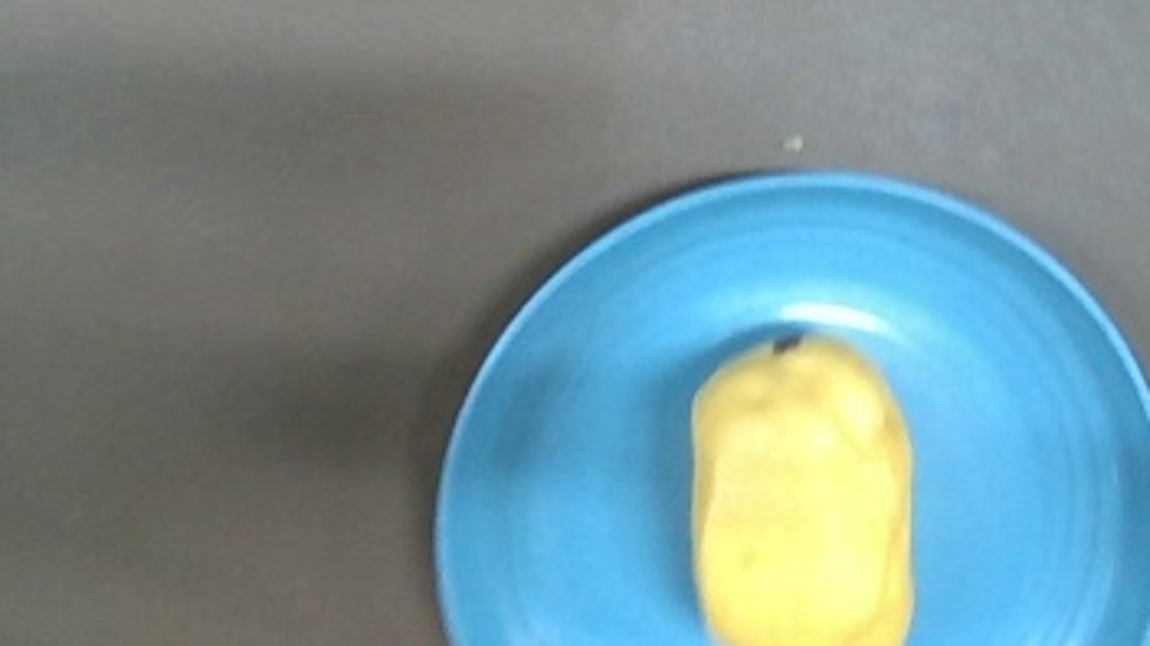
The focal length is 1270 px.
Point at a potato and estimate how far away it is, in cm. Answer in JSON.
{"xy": [804, 516], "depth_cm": 30.4}
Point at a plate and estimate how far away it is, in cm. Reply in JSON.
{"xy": [571, 572], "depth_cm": 34.5}
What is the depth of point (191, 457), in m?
0.35
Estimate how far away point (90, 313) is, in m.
0.35
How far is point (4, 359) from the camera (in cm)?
35.0
